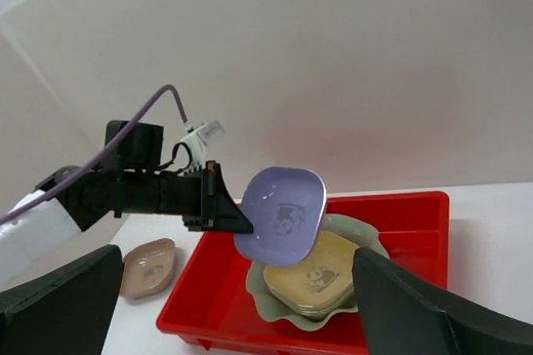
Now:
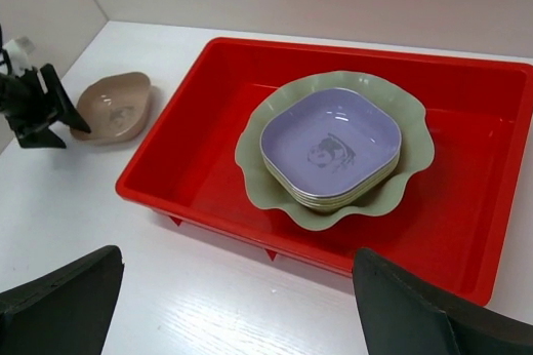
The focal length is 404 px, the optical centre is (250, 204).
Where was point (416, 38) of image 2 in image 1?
[368, 185]
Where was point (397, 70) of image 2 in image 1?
[354, 208]
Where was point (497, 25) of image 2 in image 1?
[418, 169]
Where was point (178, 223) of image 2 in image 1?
[208, 347]
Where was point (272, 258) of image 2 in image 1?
out of view
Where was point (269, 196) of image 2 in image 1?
[275, 312]
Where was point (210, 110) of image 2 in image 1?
[224, 258]
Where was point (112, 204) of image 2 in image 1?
[151, 343]
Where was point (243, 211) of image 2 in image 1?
[258, 331]
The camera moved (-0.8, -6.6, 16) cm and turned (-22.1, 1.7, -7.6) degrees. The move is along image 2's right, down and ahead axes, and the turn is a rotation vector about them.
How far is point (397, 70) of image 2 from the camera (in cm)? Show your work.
Same point in image 1: (354, 208)
Lens distortion: small
Corrected for the turn = (354, 208) rotated by (22.1, -1.7, 7.6) degrees = (357, 60)
Shift in x = 357 − 397 = -40 px
Pixels from centre = 357 − 250 = 107 px
Depth = (focal length × move right − pixels from centre × move ahead) / shift = (404 × (-0.8) − 107 × 16) / (-40) = (-323.2 − 1712) / (-40) = -2035.2 / (-40) = 50.9 cm
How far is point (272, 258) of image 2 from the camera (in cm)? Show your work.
Same point in image 1: out of view, so can't triangulate
Depth by eye ≈ 48.0 cm
